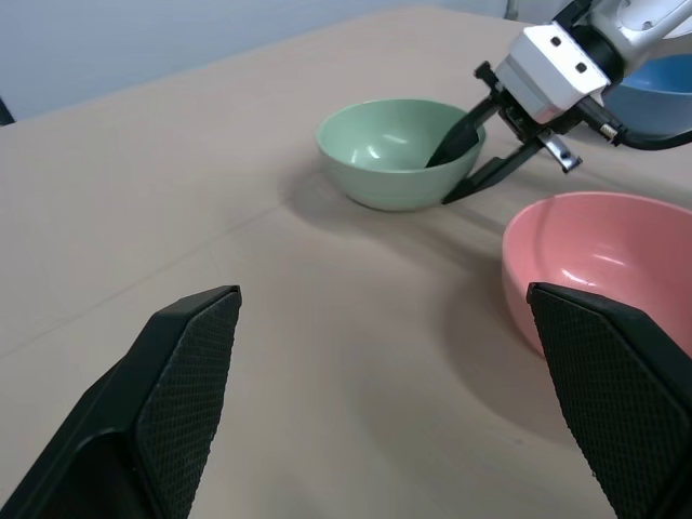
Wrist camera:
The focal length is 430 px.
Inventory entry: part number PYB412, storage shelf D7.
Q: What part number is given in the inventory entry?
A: The part number is PYB412.
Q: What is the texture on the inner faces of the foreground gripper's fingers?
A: They have a fine, grid-like textured pattern.
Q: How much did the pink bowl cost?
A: Can't tell from the photo.
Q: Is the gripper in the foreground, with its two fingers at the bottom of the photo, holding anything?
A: No, there is nothing held between its two fingers.
Q: is the spot at <553, 353> nearer to camera compared to the spot at <385, 133>
(yes/no)
A: Yes.
Q: nearer the camera? the green bowl at <396, 146> or the spot at <330, 285>
A: The spot at <330, 285>.
